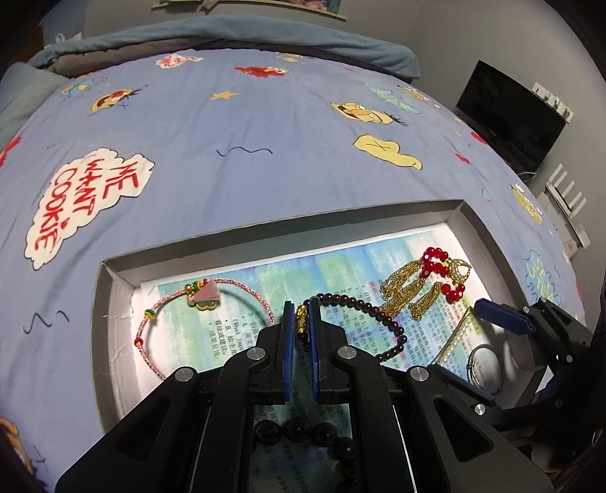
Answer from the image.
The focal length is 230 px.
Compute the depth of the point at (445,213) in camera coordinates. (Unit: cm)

That's 19.3 centimeters.

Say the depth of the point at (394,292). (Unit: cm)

Roughly 15.5 centimeters.

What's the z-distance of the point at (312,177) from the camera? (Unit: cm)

Around 20.8 centimeters.

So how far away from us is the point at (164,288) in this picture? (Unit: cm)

Depth: 12.2 centimeters.

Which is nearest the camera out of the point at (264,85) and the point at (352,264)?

Pretty sure it's the point at (352,264).

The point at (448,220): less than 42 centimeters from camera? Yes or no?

yes

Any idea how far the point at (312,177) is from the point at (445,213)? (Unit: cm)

Around 13.3 centimeters, point to point.

